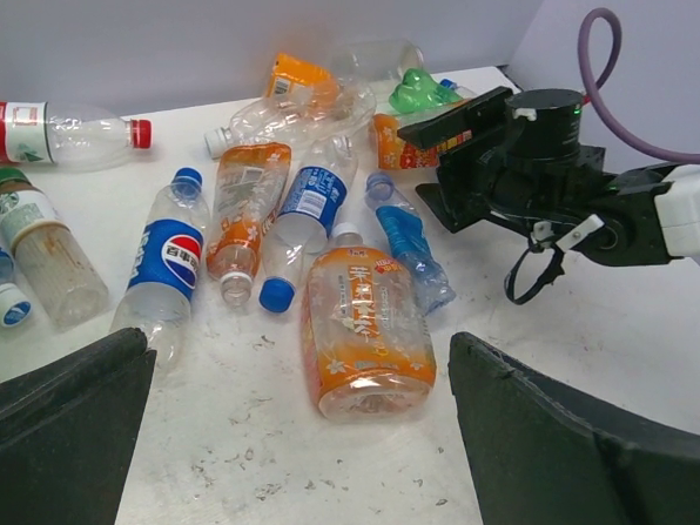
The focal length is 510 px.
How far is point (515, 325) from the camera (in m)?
0.549
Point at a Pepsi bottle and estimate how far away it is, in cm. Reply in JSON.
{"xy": [153, 310], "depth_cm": 42.2}
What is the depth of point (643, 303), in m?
0.607
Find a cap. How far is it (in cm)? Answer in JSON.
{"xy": [7, 304], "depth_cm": 40.9}
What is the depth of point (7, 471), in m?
0.082
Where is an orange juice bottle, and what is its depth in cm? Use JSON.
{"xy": [367, 340], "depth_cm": 42.3}
